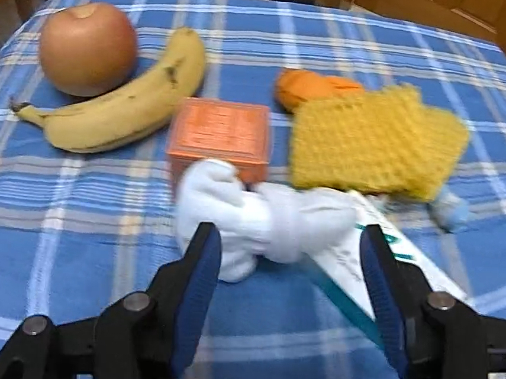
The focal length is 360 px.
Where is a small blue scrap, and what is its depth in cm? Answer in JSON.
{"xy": [450, 211], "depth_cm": 20.5}
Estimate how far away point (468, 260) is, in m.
0.200
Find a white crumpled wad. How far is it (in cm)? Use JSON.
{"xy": [267, 221], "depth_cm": 14.2}
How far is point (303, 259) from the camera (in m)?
0.172
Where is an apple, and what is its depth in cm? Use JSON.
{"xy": [87, 51], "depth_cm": 19.9}
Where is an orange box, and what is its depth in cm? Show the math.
Location: (222, 138)
Edges: (167, 145), (270, 142)
Size in pixels = sqrt((270 - 167)**2 + (145 - 142)**2) = 103 px
Real size ~ 5.1 cm
Distance from the camera = focal length * real size / size in pixels = 360 * 5.1 / 103 = 17.8 cm
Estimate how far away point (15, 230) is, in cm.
15.6
